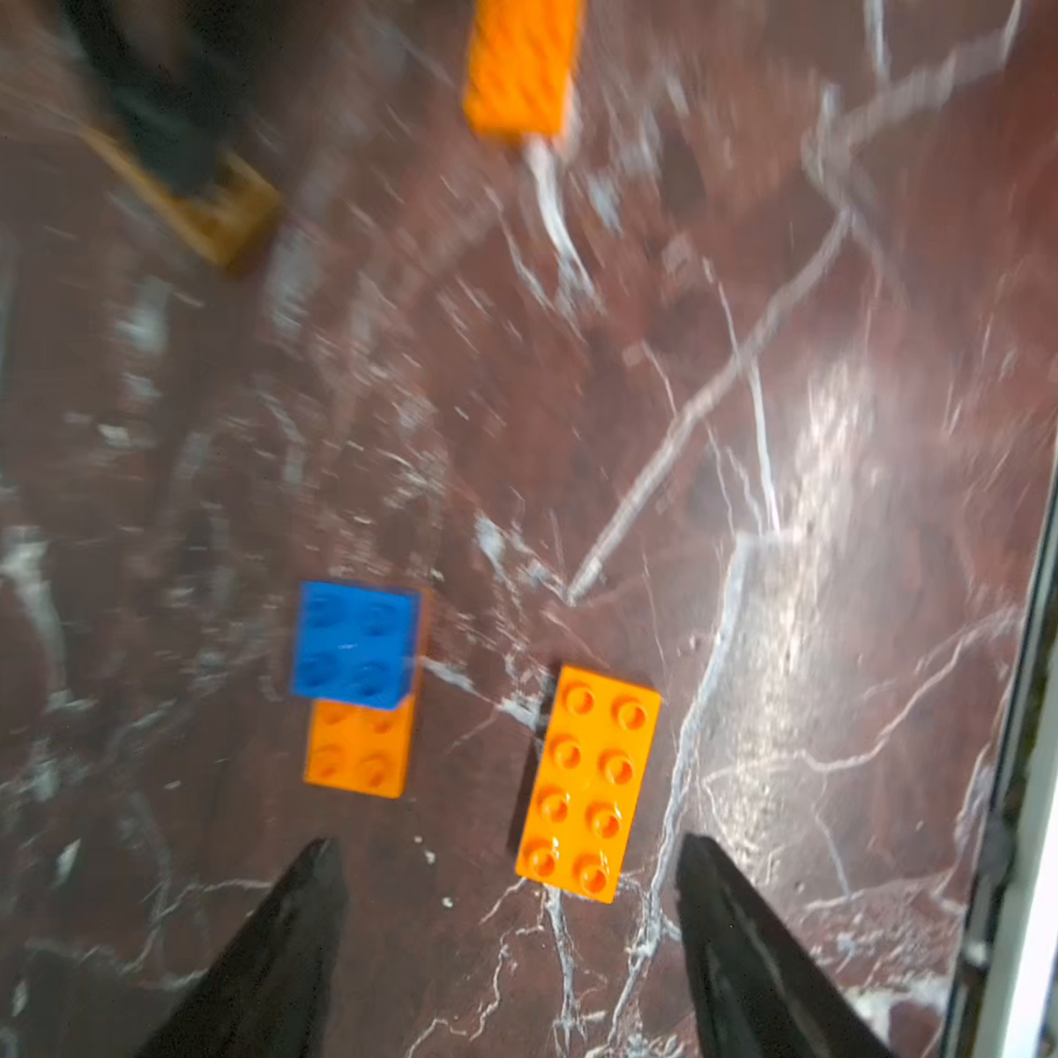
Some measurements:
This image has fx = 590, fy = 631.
> Judging by the image, how wide do you think the orange brick near (601, 729) is in centimeters? Return JSON.
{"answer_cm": 3.2}
> how long the orange brick near (601, 729) in real life
(in centimeters) Return JSON.
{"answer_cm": 6.4}
